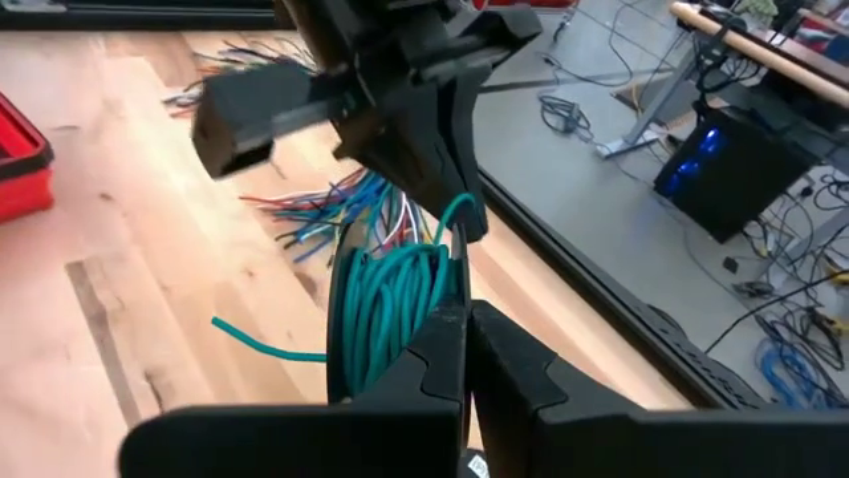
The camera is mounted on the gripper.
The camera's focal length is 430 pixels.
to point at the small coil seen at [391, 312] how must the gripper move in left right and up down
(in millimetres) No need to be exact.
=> Needs 19mm to the left and 2mm up to point at the small coil seen at [391, 312].
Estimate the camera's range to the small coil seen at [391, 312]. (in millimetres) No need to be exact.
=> Around 105mm.
